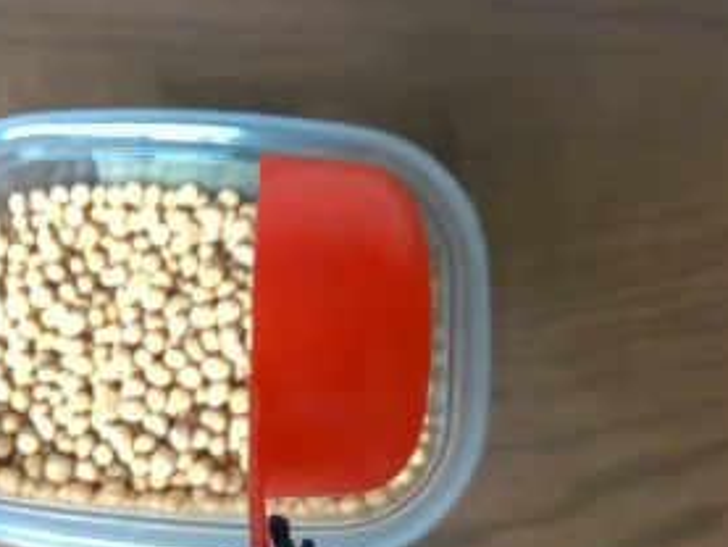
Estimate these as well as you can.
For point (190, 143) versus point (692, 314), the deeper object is point (692, 314).
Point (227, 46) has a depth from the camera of 12 inches.
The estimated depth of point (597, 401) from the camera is 12 inches.
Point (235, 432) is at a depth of 9 inches.
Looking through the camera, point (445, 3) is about 13 inches away.
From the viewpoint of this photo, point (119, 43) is 12 inches away.
